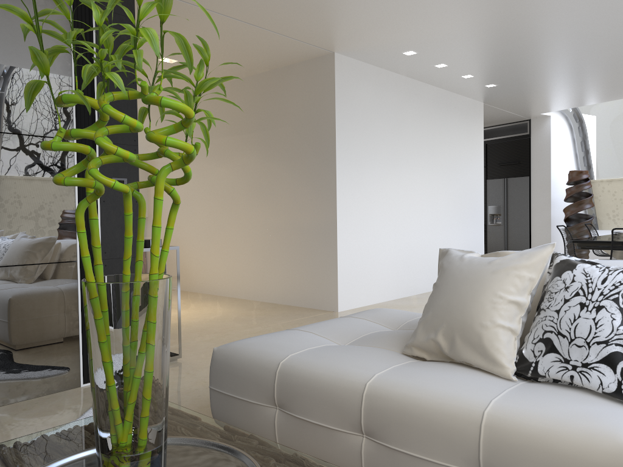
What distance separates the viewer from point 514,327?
2.01 meters

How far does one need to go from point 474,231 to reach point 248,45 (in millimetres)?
4800

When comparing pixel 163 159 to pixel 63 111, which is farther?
pixel 163 159

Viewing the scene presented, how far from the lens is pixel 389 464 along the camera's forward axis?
1907 millimetres

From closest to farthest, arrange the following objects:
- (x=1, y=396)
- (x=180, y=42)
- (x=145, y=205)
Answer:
(x=180, y=42), (x=145, y=205), (x=1, y=396)

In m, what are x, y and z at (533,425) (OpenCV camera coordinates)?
(0.66, 0.57, 1.60)

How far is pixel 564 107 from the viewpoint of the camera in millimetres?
9295

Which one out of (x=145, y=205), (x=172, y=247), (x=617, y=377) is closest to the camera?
(x=145, y=205)

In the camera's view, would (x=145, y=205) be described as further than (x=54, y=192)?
No

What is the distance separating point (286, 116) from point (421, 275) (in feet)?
9.35

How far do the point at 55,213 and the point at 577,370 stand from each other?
117 inches

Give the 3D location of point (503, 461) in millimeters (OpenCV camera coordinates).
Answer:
(579, 687, 1627)

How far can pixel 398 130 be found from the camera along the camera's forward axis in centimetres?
695

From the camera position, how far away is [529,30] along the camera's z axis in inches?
212

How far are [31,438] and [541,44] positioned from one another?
5967 mm

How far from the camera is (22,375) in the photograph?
10.6 ft

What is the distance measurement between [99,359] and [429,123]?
22.7 feet

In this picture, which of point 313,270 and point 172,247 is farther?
point 313,270

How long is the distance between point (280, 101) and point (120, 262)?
3545 millimetres

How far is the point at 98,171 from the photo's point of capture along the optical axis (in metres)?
1.05

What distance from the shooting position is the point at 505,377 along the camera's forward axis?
6.37 ft

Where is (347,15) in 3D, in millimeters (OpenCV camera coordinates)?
(329, -1980, 4898)

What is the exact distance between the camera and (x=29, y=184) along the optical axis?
10.6 ft
